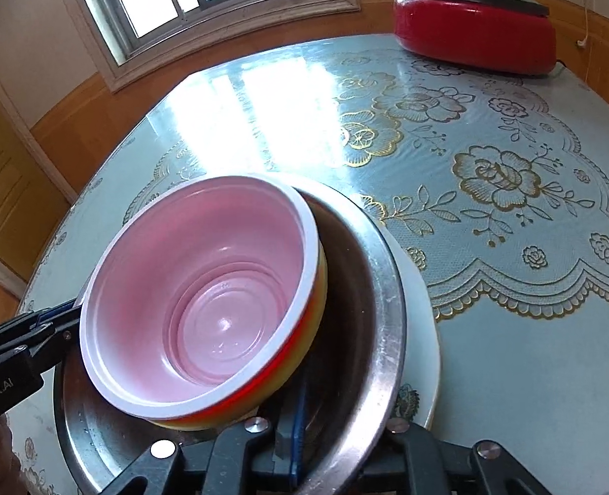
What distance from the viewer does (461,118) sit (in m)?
0.295

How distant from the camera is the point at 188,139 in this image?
42.0 centimetres

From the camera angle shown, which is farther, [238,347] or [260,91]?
[260,91]

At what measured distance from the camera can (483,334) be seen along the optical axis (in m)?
0.152

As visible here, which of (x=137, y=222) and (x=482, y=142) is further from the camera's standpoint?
(x=482, y=142)

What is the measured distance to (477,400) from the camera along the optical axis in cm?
13.0

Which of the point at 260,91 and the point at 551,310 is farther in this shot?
the point at 260,91

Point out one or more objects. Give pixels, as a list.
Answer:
- red lidded pot [474, 35]

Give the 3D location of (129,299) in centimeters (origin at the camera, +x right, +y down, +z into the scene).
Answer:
(-9.0, 2.4, 13.5)

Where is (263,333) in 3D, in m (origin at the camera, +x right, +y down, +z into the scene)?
(-0.018, 0.037, 0.127)

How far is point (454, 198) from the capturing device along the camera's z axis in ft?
0.725

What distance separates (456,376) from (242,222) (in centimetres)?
14.1

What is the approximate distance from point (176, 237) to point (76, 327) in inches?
2.88

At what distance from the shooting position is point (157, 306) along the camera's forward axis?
0.466ft

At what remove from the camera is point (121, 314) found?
0.424ft

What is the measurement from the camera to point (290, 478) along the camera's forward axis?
5.7 centimetres

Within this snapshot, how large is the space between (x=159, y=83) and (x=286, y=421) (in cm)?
179.9

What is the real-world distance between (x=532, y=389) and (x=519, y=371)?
0.014 meters
